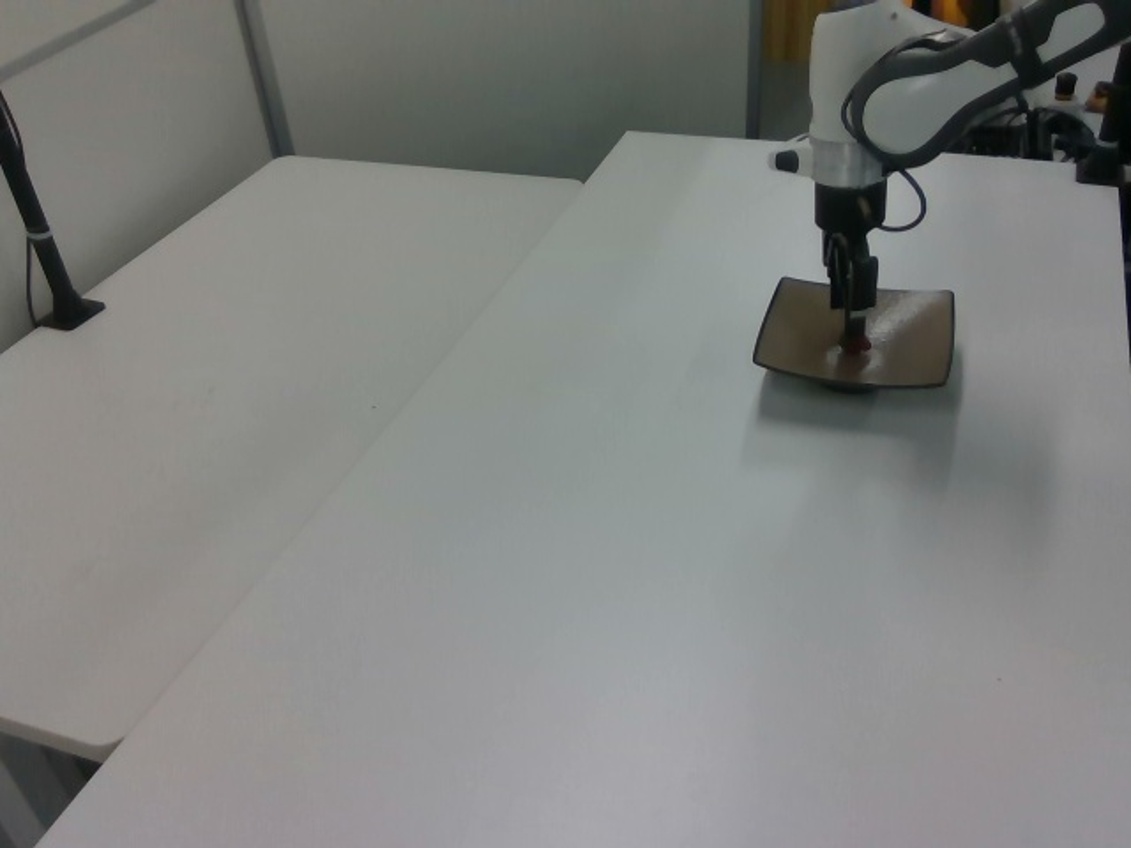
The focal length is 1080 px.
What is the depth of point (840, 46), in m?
1.052
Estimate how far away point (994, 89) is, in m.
0.929
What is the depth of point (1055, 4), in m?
0.883
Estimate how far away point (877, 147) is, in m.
0.996
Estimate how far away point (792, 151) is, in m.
1.154
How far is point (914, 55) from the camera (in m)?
0.978
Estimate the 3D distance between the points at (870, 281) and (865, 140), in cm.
19.0
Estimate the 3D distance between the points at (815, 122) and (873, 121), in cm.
14.3
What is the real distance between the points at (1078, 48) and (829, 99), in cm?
25.1
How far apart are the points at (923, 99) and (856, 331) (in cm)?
31.6
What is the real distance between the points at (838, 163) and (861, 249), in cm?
10.3
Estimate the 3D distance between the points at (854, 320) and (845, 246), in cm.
8.5
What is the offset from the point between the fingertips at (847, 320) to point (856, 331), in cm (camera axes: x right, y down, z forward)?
-0.1, 1.6, -4.1
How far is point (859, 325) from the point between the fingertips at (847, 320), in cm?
4.4
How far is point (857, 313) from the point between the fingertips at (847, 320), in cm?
4.8
